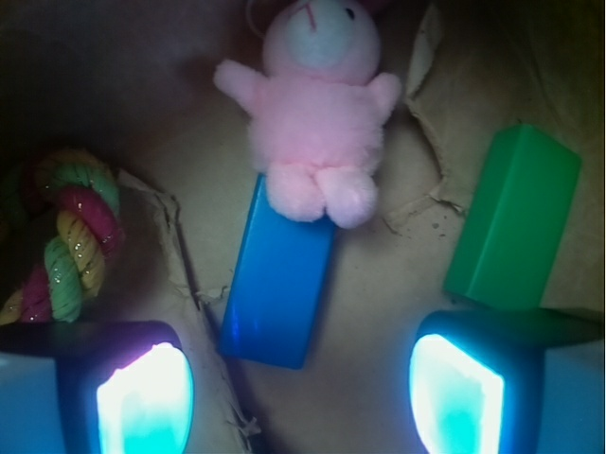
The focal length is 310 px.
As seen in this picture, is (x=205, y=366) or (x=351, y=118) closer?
(x=351, y=118)

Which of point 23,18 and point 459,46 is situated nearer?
point 23,18

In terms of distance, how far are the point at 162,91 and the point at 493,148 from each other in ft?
0.402

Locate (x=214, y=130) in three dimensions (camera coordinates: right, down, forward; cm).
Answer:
(-2.8, -3.9, 12.0)

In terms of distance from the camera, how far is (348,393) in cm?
11.8

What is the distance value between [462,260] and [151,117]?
123 millimetres

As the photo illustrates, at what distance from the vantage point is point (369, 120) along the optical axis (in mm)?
91

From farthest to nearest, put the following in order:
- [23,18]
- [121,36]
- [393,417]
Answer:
[393,417] > [121,36] > [23,18]

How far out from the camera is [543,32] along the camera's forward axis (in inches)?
4.13

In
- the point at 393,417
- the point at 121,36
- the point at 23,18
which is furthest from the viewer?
the point at 393,417

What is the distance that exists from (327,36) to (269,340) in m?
0.093

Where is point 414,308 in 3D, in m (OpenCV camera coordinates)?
(0.048, 0.030, 0.118)

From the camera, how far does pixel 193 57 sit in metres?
0.108

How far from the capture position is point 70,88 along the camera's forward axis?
98 millimetres

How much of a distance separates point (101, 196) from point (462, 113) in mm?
128

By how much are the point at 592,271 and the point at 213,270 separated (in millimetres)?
147

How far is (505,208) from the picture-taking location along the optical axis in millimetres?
98

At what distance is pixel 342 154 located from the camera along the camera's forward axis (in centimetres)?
8.8

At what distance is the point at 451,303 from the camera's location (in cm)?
11.7

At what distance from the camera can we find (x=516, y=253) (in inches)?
3.86

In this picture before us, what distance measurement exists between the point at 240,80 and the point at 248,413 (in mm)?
119

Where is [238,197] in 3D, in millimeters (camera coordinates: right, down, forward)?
(-19, -13, 121)
